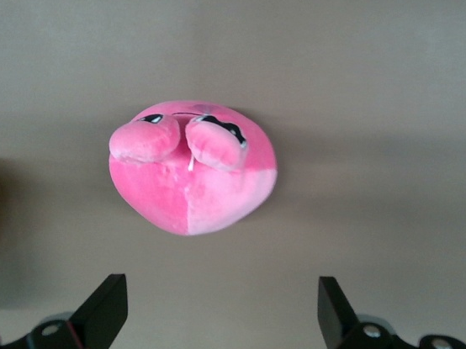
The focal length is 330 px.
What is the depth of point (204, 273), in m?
0.491
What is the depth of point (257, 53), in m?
0.405
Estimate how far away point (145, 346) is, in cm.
52.9
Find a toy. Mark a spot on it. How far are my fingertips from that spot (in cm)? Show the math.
Where the fingertips would meet: at (226, 284), depth: about 16.4 cm
Toy: at (192, 164), depth: about 29.6 cm
Forward = object depth - fingertip depth = 29.6 - 16.4 = 13.2 cm
Right of the fingertips: about -4.0 cm
Down from the fingertips: about -6.1 cm
Total distance = sqrt(forward^2 + right^2 + down^2) = sqrt(13.2^2 + (-4.0)^2 + (-6.1)^2) = 15.1 cm
